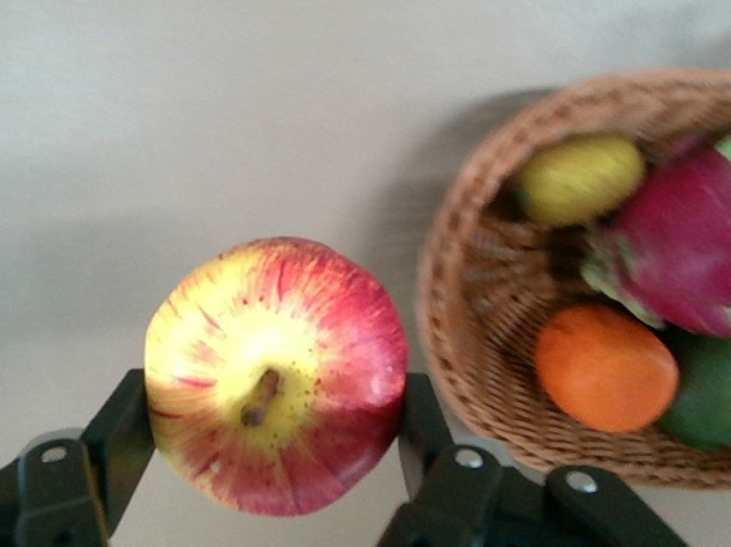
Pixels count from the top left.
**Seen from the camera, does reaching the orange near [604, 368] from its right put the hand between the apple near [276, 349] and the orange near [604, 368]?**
no

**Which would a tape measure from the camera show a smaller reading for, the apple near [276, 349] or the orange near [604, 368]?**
the apple

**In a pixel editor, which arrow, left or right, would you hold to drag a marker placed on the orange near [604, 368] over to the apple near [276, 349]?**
left

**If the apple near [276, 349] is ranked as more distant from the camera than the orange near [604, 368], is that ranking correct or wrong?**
wrong

